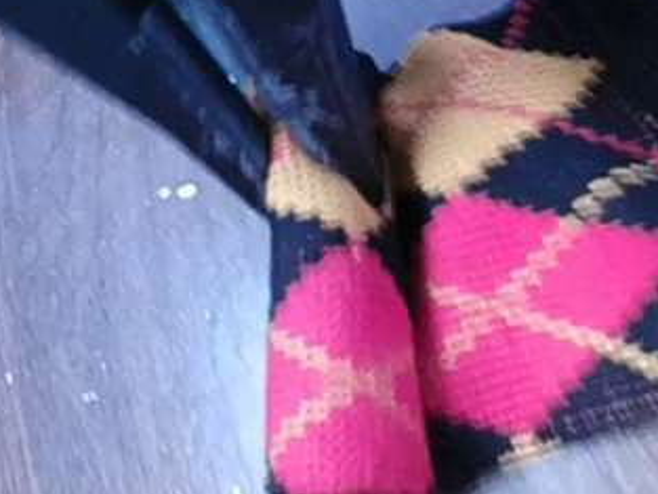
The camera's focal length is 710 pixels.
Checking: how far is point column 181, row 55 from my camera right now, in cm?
Approx. 8.8 cm.

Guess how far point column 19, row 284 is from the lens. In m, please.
Approx. 0.181 m.

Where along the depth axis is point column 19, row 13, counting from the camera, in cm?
Approx. 7.7 cm.

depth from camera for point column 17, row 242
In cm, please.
Approx. 18.8 cm.

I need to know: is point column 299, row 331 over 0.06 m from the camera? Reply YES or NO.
YES.

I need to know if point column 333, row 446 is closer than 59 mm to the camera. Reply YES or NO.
NO.

